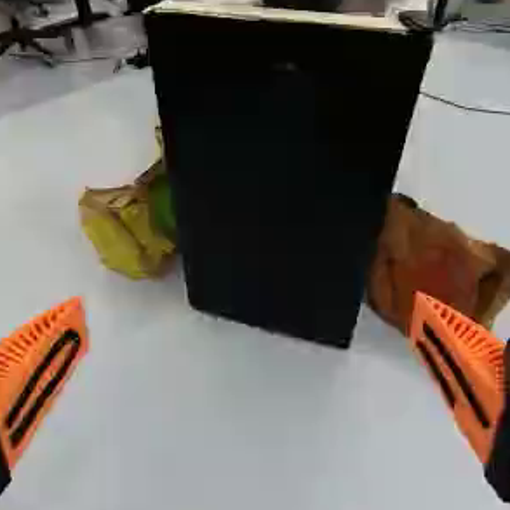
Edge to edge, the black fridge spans 0.457 m.
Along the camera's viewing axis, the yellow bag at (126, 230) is 1.213 m out.
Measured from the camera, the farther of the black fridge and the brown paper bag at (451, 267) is the brown paper bag.
